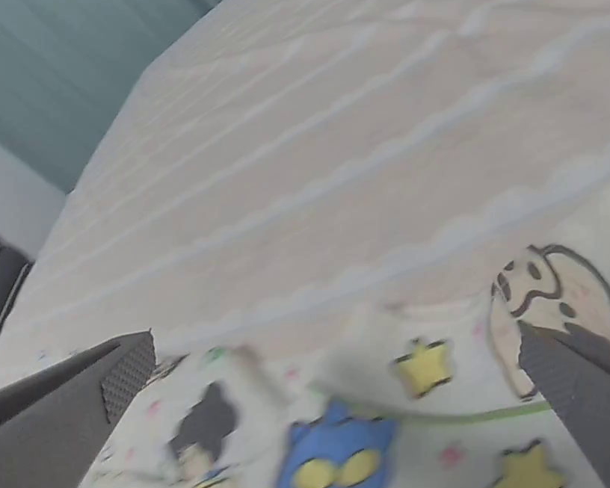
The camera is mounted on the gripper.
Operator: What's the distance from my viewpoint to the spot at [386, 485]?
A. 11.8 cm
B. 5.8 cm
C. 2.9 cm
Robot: A. 11.8 cm
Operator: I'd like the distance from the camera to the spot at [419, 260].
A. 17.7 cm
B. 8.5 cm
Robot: A. 17.7 cm
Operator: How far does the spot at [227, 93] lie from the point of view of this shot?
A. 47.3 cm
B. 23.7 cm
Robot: A. 47.3 cm
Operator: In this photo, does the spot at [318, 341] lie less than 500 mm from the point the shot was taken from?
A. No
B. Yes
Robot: B. Yes
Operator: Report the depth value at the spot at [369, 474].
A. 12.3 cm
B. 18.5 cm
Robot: A. 12.3 cm
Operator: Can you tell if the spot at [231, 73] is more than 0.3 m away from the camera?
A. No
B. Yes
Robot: B. Yes
